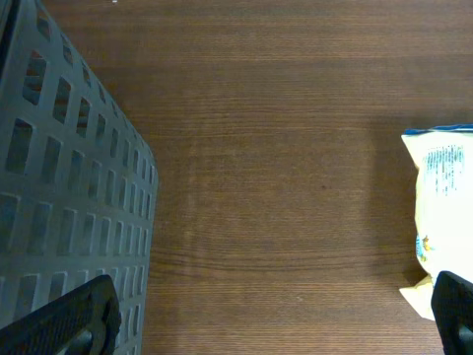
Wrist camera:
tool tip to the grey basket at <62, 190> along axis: 0.084m
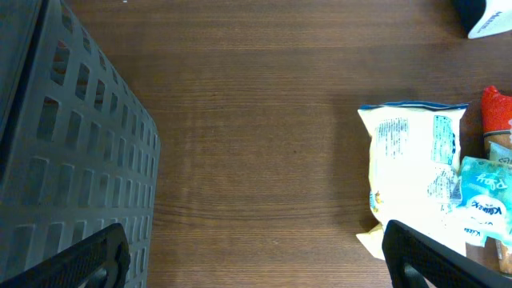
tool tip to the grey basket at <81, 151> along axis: 0.084m
